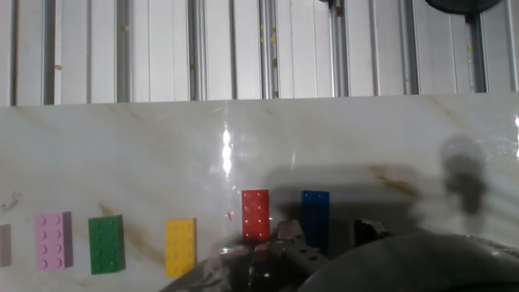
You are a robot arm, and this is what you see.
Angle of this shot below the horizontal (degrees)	83°
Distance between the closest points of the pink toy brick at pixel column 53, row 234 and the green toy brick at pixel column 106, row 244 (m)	0.012 m
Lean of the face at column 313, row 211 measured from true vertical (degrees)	83°
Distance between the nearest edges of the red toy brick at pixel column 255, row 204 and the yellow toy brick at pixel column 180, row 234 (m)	0.027 m
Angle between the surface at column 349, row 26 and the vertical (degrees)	90°
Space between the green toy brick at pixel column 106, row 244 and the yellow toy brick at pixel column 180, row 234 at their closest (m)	0.025 m
